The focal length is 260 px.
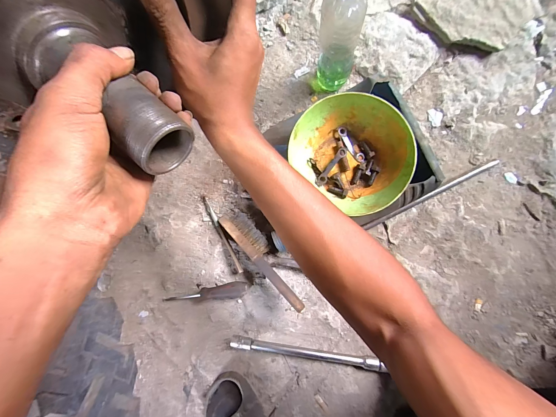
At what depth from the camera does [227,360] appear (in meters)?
0.523

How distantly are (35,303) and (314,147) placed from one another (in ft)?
1.375

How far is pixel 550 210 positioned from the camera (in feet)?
1.556

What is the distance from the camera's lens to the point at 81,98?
0.134 meters

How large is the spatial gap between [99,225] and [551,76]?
75.3 centimetres

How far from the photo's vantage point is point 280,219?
0.247 m

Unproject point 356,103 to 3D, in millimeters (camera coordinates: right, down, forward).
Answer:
(129, -172, 426)

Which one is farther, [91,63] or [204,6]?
[204,6]

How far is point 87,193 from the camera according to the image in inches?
5.59

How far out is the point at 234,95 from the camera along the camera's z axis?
220 millimetres

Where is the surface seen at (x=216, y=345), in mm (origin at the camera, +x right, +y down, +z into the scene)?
(-126, 282, 535)

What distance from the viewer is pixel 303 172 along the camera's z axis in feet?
1.512

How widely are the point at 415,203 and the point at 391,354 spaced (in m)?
0.349

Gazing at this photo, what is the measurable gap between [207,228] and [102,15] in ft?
1.365

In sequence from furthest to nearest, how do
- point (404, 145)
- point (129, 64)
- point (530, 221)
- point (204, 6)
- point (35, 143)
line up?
point (530, 221)
point (404, 145)
point (204, 6)
point (129, 64)
point (35, 143)

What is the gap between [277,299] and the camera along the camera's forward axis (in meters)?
0.524

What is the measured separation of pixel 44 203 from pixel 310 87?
519 millimetres

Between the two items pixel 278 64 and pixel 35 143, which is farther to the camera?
pixel 278 64

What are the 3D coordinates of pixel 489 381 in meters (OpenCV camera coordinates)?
(0.140, 0.115, 0.173)

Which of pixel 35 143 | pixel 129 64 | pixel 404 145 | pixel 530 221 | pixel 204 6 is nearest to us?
pixel 35 143

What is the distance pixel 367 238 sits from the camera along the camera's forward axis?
0.809 ft

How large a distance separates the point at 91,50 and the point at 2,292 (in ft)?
0.434

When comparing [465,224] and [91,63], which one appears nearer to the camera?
[91,63]
